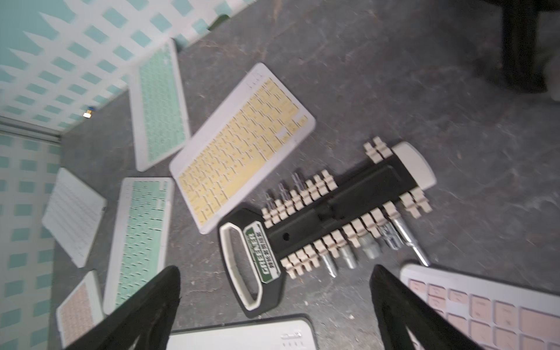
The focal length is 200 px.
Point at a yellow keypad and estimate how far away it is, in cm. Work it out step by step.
Pixel: (239, 145)
Edges: (183, 197), (290, 91)
Size in pixels = √((290 − 183)² + (197 − 91)²) = 151 px
True size ≈ 25.0 cm
Distance = focal length × true size / size in pixels = 200 × 25.0 / 151 = 33.1 cm
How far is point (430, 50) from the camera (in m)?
0.238
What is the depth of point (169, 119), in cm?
39.6
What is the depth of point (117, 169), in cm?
44.7
